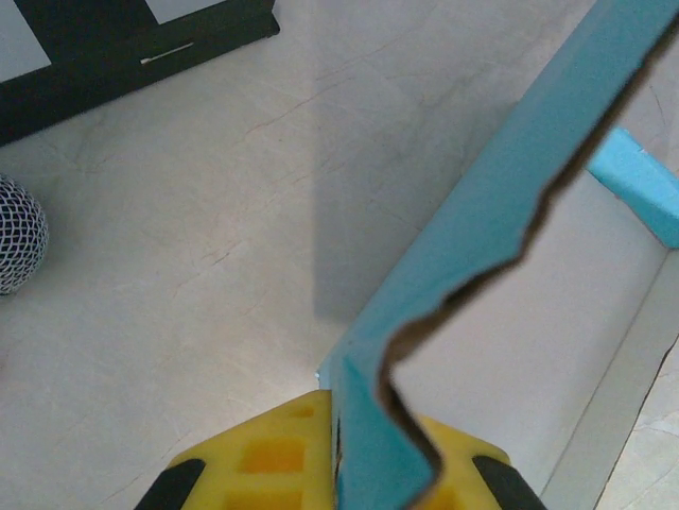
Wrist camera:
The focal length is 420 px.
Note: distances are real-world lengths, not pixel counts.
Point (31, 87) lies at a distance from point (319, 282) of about 138 mm.
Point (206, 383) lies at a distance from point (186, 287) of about 45 mm.
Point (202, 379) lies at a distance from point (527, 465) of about 186 mm.
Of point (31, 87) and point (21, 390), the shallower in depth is point (31, 87).
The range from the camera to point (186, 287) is 190 mm.
